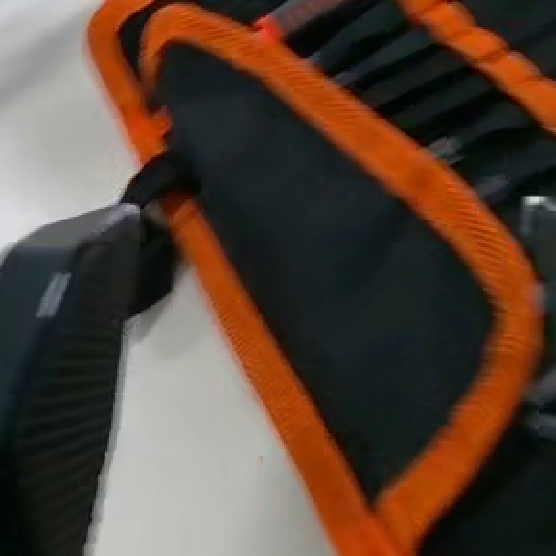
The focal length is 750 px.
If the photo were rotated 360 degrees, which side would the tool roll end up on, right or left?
right
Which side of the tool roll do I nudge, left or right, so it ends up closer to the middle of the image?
right
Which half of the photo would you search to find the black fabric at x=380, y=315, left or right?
right
